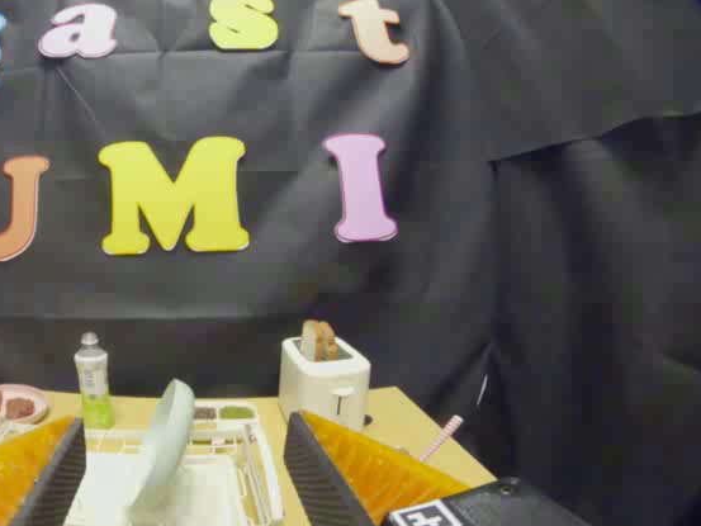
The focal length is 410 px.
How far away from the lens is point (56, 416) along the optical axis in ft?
1.901

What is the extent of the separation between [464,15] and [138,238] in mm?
1278

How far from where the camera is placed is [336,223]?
1.015 m

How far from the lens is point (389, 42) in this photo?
1067 mm

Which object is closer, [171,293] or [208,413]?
[208,413]

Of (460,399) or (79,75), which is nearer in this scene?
(79,75)

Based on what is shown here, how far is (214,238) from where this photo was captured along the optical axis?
0.915 meters

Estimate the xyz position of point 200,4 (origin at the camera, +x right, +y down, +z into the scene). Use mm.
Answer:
(-333, -856, 891)

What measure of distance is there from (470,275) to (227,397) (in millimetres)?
750

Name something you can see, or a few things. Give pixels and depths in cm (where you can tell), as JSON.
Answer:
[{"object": "white plastic dish rack", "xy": [240, 506], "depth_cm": 43.2}, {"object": "white toaster", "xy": [325, 382], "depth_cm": 65.0}, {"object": "pink striped stick", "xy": [440, 437], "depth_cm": 43.8}, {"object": "pale green round plate", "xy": [166, 445]}]

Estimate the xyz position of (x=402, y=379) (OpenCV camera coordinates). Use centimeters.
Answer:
(16.5, 35.9, 109.5)

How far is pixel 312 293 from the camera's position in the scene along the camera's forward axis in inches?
39.33

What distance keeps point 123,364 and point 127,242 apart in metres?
0.341

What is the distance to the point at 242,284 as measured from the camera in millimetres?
938

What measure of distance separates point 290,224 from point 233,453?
0.611m

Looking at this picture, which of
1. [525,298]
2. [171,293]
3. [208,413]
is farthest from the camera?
[525,298]

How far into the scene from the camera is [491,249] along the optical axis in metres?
1.152

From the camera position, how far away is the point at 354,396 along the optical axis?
65.8 cm
